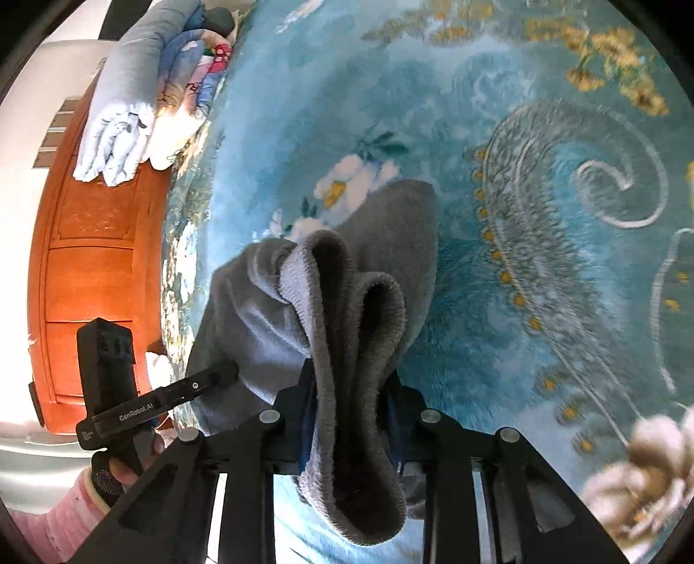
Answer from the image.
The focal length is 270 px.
<question>distance from camera to the spot at (267, 213)? Roughly is fine. Write numbers in words.</question>
<answer>Three hundred ten millimetres</answer>
<question>Which one is less deep in the scene, the spot at (154, 361) or the spot at (448, 156)?</question>
<answer>The spot at (448, 156)</answer>
<question>what's the gap in depth from the spot at (307, 447) to the spot at (235, 193)
Roughly is fine. Write numbers in words.</question>
<answer>Three hundred six millimetres</answer>
<question>Check if the spot at (440, 396) is closer to camera than the spot at (244, 159). Yes or no?</question>
<answer>Yes</answer>
<question>Could you work out the distance between the spot at (154, 361) and the spot at (235, 193)? Roughly is fine. Write numbers in words.</question>
<answer>Seven hundred seventeen millimetres</answer>
<question>How far would I have to move to get from the spot at (307, 447) to the spot at (267, 213) in a straight line? Roughly is fine. Write numbers in words.</question>
<answer>Two hundred ninety-three millimetres</answer>
<question>Could you tell me how far apart the spot at (244, 159) and the spot at (448, 156) really are? Roughly is fine. Write numbers in words.</question>
<answer>Three hundred thirty-six millimetres</answer>
